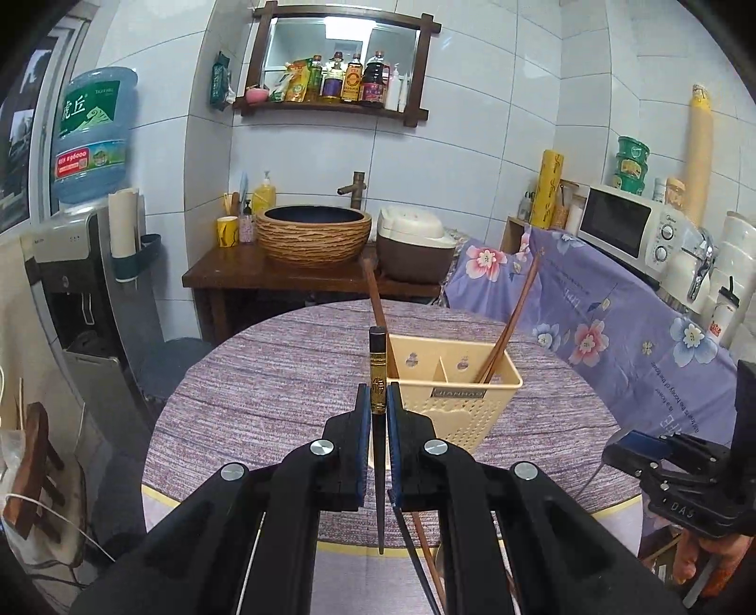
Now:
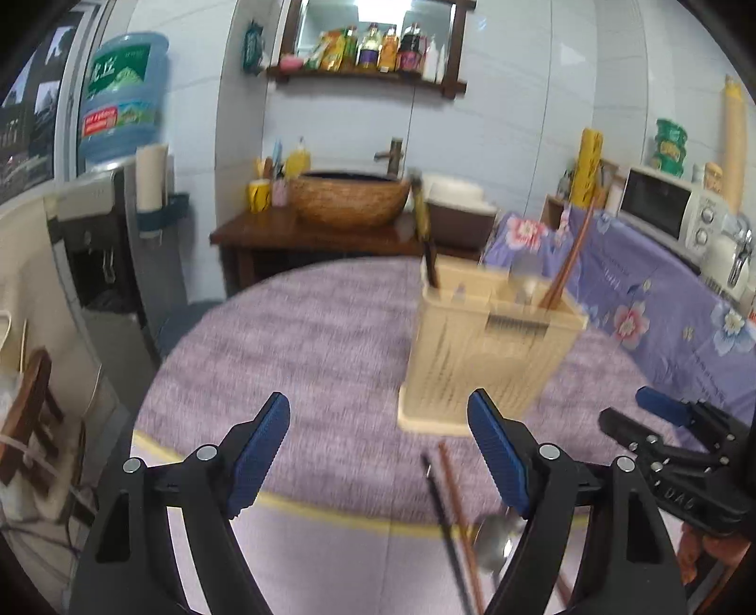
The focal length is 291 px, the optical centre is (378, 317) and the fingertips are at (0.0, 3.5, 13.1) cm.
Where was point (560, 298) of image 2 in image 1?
[503, 355]
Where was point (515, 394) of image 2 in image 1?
[465, 436]
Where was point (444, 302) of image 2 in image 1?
[396, 376]
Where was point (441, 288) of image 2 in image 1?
[393, 360]
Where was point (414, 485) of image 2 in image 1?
[384, 517]
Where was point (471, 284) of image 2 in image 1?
[421, 352]
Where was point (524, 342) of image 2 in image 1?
[466, 402]
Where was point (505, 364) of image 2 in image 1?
[452, 417]
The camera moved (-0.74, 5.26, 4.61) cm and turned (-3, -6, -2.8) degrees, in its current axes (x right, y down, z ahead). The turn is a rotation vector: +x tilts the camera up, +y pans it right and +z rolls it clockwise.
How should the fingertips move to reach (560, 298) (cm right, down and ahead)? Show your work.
In image 1: (503, 355)
Lens distortion: too large to triangulate
Estimated depth: about 23.7 cm
Right of the camera: about 17.3 cm
Down from the camera: about -1.8 cm
Offset = (right, down, depth) - fingertips = (17.3, -1.8, 23.7) - (0.0, 3.5, 13.1) = (17.3, -5.3, 10.6) cm
Would the fingertips close on that exact spot? no
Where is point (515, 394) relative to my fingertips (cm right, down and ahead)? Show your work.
In image 1: (465, 436)
Lens distortion: too large to triangulate
Estimated depth: about 24.4 cm
Right of the camera: about 12.8 cm
Down from the camera: about 7.2 cm
Offset = (right, down, depth) - fingertips = (12.8, 7.2, 24.4) - (0.0, 3.5, 13.1) = (12.8, 3.7, 11.3) cm
Would the fingertips close on that exact spot? no
